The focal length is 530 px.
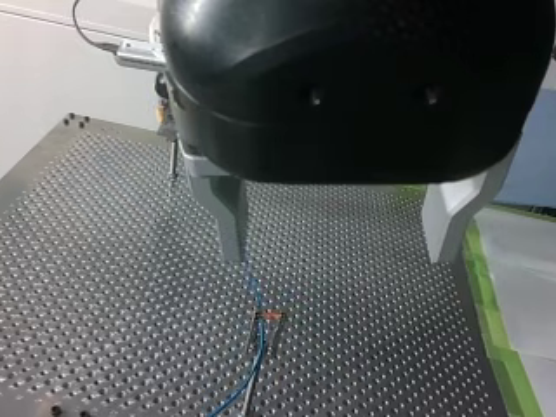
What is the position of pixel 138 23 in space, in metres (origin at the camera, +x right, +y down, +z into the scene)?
(-0.382, -0.507, 1.485)

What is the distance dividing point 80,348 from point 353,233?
495mm

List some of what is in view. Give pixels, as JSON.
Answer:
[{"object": "small clip", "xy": [271, 315]}]

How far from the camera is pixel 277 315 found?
0.72 metres

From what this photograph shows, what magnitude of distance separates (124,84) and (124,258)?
37.06 inches

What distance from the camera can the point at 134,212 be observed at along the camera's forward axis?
2.875 ft

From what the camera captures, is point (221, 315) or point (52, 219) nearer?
point (221, 315)

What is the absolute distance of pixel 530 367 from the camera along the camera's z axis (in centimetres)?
74.3

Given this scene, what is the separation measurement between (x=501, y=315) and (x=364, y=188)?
37.7cm

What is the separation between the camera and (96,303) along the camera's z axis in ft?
2.29

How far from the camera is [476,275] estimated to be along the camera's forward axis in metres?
0.90

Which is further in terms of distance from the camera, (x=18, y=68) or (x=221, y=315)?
(x=18, y=68)

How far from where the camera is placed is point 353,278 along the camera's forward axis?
83.4cm

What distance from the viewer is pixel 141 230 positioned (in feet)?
2.76

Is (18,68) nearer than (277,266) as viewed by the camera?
No

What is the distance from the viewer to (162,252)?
80.6cm

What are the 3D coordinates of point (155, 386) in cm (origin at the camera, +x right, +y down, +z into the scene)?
(-14.1, 20.5, 60.9)

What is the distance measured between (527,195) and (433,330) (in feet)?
1.81
